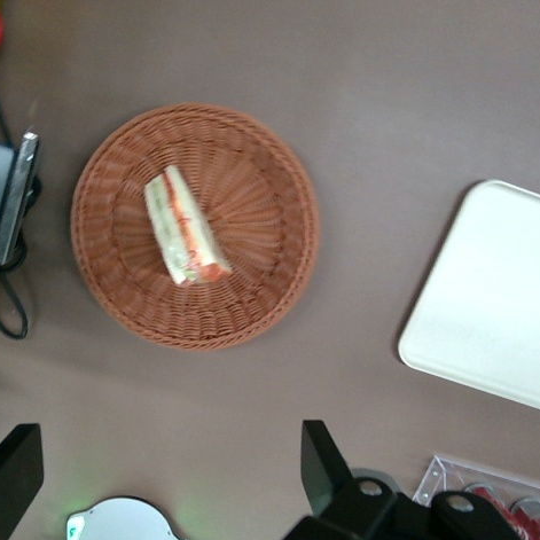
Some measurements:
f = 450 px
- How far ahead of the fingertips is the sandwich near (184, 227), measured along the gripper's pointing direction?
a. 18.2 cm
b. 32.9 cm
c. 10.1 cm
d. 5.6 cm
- b.
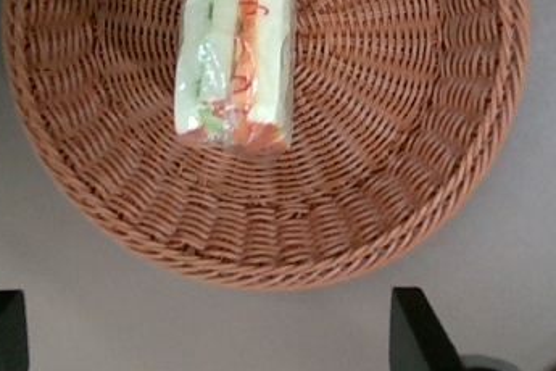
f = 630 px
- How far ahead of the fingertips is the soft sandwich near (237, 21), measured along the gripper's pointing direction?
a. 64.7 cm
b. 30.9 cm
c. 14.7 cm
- c.
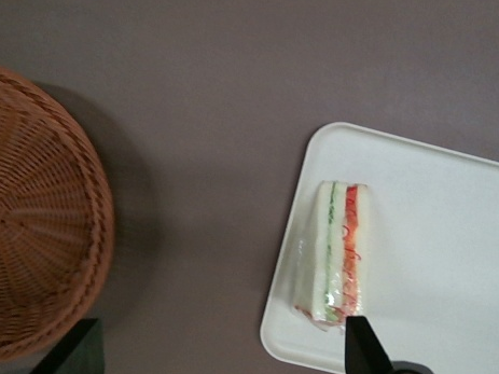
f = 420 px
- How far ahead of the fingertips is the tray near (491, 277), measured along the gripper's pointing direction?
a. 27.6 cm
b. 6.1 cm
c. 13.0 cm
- a.
